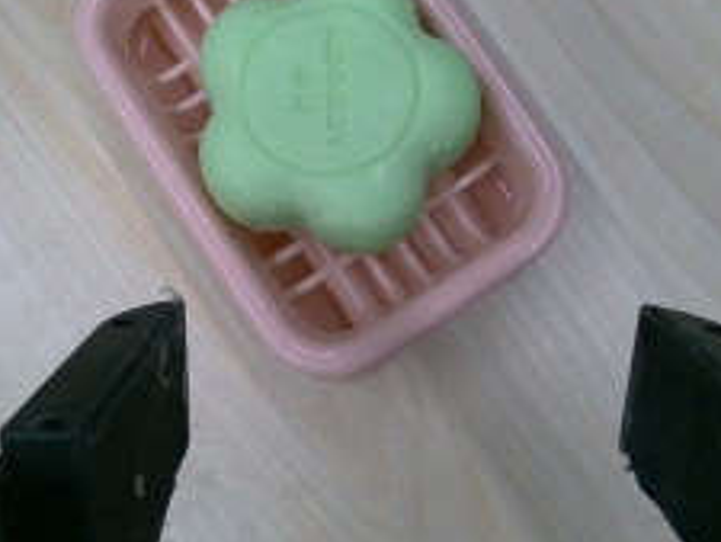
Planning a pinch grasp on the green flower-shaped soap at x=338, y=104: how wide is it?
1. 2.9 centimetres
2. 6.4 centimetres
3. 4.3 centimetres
2
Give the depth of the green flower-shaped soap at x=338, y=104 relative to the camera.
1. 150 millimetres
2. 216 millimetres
1
